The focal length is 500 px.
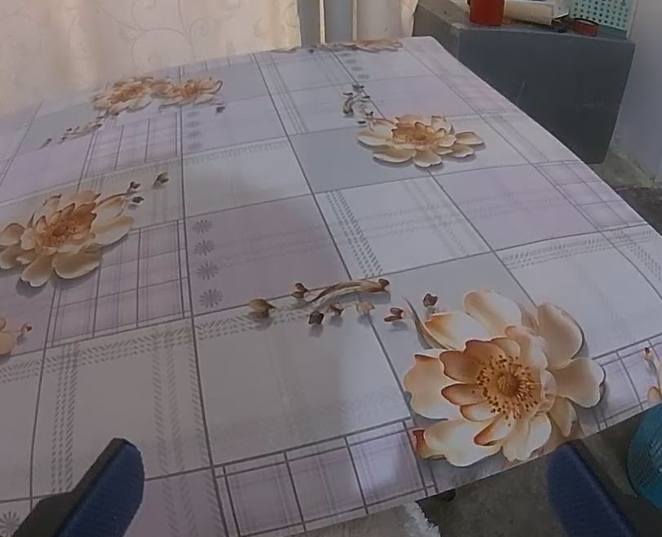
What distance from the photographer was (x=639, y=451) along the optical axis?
0.61 metres

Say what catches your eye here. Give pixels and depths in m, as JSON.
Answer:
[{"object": "flowered tablecloth", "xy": [258, 251], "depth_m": 0.323}]

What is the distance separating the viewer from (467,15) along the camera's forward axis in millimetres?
1068

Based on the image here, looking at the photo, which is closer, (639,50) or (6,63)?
(6,63)

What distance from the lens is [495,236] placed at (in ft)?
1.08

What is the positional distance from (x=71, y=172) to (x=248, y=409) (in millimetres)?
314

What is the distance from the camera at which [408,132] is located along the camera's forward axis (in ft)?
1.46

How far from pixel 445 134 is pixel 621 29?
1.05 meters

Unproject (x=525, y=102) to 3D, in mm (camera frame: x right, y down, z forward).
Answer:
(477, -420, 1131)

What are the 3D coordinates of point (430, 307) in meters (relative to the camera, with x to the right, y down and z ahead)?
(0.057, 0.022, 0.281)

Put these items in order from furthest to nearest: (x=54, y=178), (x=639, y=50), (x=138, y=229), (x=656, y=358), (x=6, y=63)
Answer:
(x=639, y=50) → (x=6, y=63) → (x=54, y=178) → (x=138, y=229) → (x=656, y=358)

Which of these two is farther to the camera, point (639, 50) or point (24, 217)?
point (639, 50)

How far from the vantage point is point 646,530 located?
6.3cm

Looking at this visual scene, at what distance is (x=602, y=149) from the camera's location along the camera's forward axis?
1.28 meters

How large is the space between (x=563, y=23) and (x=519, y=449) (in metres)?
1.20

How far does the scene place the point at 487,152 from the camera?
0.42m

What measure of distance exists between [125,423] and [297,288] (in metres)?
0.13

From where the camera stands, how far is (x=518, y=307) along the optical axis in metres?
0.28
